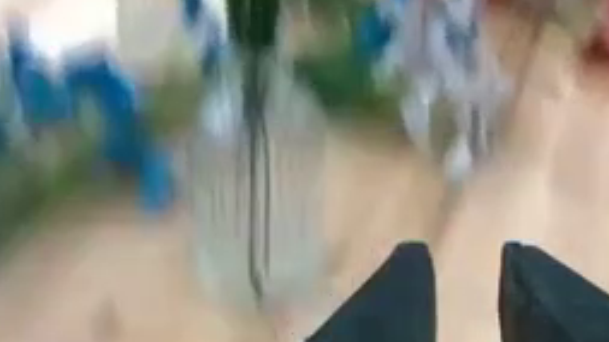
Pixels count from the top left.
Question: Before the grasp: does the vase at (x=258, y=136) fit within a 3cm grip aperture? (Y/N)
Answer: N

